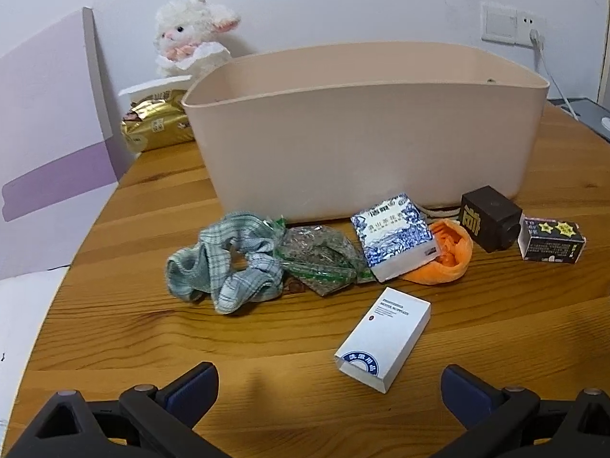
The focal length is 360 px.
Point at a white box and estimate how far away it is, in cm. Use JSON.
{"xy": [377, 348], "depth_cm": 19.4}
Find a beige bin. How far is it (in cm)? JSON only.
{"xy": [315, 131], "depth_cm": 22.9}
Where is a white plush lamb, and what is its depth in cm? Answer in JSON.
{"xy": [187, 47], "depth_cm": 46.7}
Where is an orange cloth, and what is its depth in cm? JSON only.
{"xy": [456, 246], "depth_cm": 22.8}
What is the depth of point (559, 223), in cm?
24.4
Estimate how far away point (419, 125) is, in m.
0.230
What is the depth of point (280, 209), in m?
0.281
